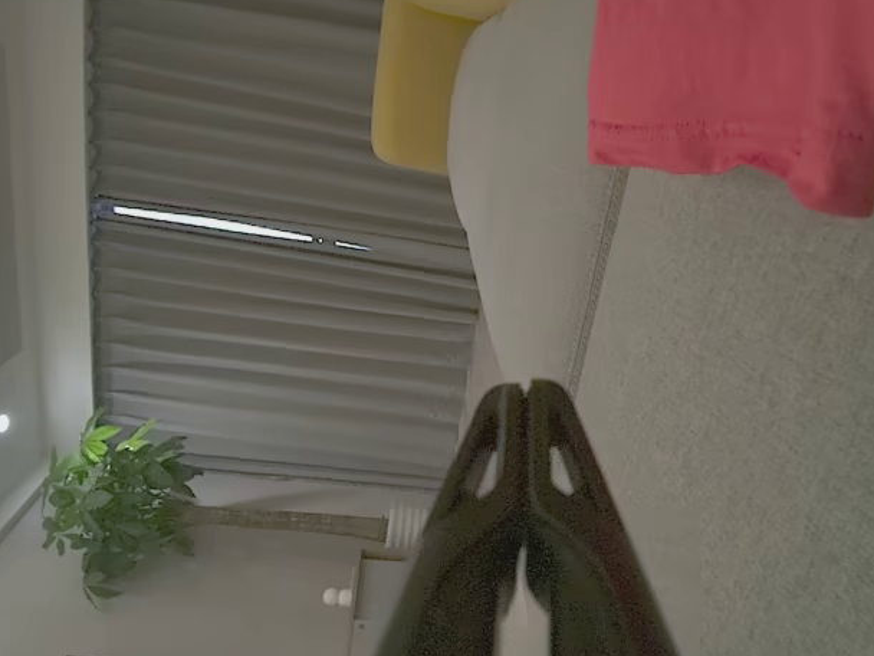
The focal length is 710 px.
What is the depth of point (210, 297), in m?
3.794
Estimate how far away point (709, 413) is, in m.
0.246
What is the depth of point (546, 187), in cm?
67.3
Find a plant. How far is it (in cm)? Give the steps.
Pixel: (117, 489)
Edges: (59, 553), (180, 451)
Size in pixels = √((180 - 59)² + (553 - 451)²) = 158 px
True size ≈ 72.3 cm
Depth = focal length × true size / size in pixels = 710 × 72.3 / 158 = 324.9 cm
